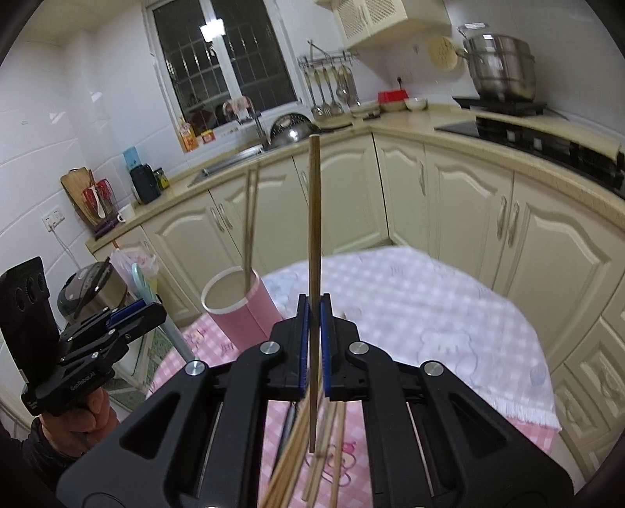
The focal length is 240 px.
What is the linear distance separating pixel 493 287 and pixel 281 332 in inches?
34.79

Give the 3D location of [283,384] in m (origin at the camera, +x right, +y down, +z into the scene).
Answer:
(-0.010, 0.045, 0.065)

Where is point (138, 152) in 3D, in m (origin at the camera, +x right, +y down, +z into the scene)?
(-1.225, -0.608, 1.261)

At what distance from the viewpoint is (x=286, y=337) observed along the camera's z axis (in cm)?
8.8

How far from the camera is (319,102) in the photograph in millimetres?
1510

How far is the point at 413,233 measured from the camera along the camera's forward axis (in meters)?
1.173

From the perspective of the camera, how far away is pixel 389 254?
1.340ft

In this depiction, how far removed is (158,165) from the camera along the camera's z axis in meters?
1.372

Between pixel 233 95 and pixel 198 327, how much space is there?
1600 millimetres

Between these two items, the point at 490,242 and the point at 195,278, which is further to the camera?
the point at 195,278

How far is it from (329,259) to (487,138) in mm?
641

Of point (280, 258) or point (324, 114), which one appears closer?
point (280, 258)

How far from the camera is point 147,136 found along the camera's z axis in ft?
4.096

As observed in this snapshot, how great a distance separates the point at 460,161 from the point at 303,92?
128.0 cm

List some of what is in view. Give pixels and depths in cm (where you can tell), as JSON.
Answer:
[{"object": "pink cup", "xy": [240, 309], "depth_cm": 25.0}, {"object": "wooden chopstick", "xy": [315, 219]}, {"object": "white bear-print cloth", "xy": [430, 313], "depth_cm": 28.7}]

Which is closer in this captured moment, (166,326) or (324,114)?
(166,326)

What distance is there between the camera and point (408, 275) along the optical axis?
1.157 feet

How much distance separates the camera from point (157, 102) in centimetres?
117.7
